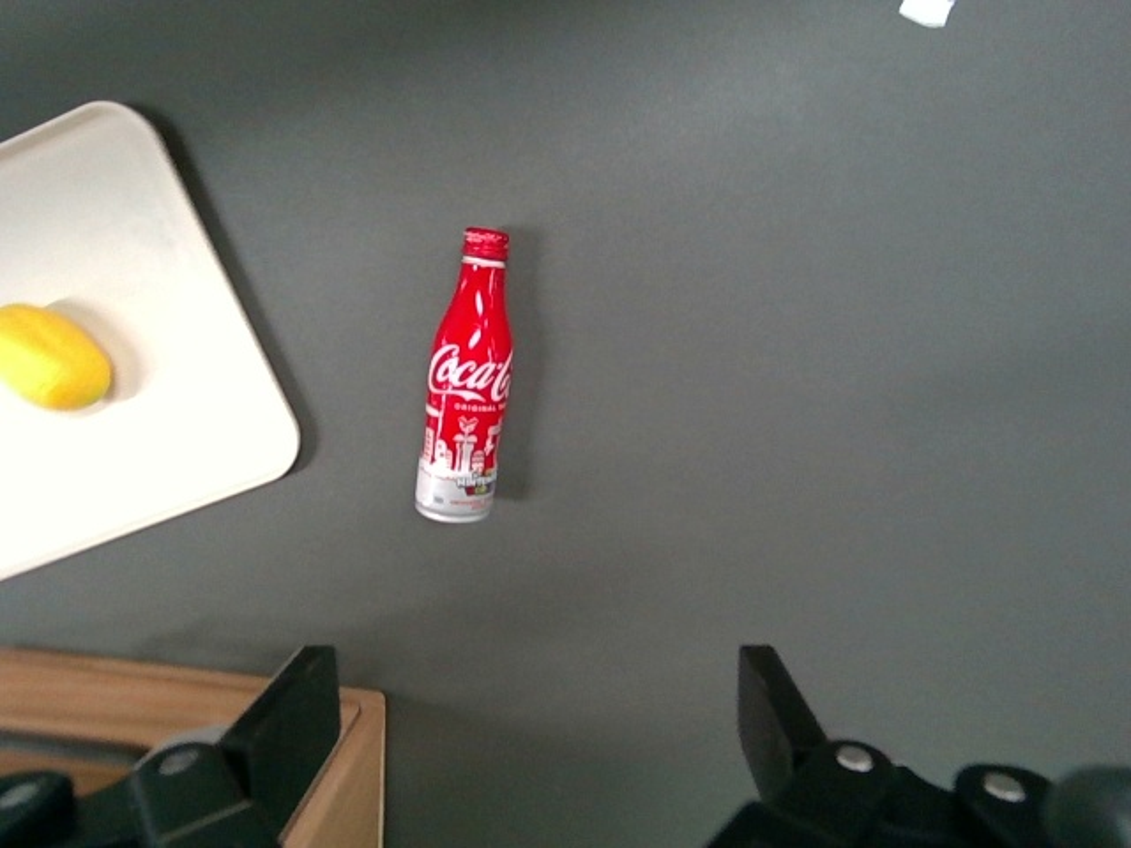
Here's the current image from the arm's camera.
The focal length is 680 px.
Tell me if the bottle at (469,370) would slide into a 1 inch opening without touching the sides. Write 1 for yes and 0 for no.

0

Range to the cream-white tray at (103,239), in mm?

458 millimetres

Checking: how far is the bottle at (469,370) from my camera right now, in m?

0.417 metres

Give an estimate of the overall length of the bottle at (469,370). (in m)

0.186 metres

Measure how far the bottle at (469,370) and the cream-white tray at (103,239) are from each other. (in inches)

10.8 inches

